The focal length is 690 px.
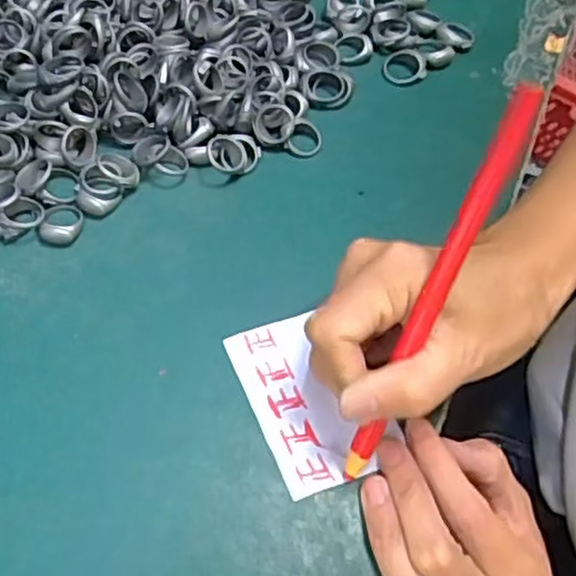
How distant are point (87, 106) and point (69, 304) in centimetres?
11.3

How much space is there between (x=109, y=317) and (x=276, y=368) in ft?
0.256

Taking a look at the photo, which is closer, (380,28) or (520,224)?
(520,224)

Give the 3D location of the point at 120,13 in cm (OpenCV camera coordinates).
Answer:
(-10.1, -16.7, 39.9)

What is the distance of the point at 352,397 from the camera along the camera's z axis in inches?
10.25

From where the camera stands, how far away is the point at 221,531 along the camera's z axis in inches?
10.88

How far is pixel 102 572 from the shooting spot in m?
0.260

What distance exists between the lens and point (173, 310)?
31.8cm

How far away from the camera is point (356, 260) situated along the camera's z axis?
0.280 meters

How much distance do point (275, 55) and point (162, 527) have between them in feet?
0.881

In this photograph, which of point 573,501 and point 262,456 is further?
point 573,501

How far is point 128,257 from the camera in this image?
32.8cm

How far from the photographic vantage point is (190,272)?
1.082 ft

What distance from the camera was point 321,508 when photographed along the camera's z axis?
0.937 ft

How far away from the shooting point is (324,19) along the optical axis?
0.427 m

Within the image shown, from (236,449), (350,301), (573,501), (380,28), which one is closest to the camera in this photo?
(350,301)

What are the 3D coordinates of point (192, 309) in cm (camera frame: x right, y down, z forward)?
(-4.4, 1.0, 31.9)

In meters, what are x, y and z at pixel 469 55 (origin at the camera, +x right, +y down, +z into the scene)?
(0.109, -0.143, 0.437)

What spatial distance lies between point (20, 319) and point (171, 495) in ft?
0.339

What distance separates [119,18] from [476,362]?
0.279m

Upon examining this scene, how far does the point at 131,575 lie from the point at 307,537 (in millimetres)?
68

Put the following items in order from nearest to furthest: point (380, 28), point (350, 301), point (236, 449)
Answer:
point (350, 301), point (236, 449), point (380, 28)

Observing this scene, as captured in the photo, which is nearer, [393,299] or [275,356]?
[393,299]
